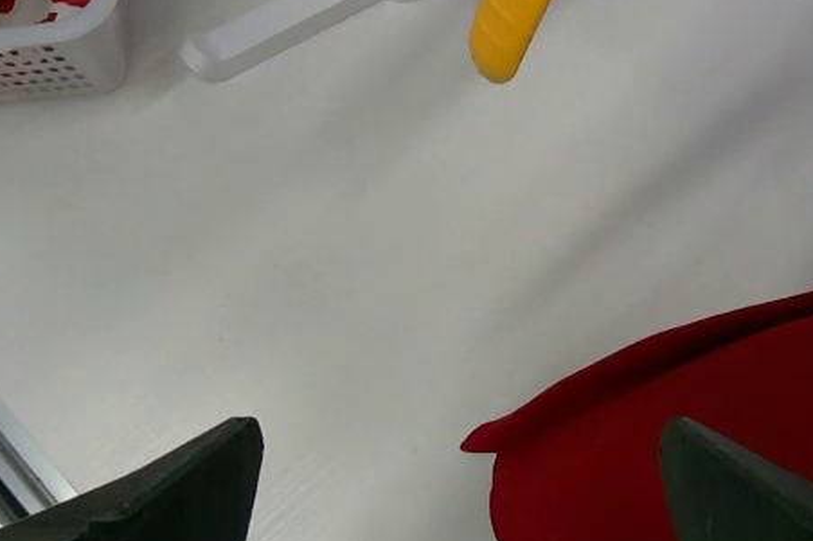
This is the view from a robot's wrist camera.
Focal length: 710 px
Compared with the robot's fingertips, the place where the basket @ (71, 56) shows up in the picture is higher.
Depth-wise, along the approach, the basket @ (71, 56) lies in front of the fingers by 35.2 cm.
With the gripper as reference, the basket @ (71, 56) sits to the left.
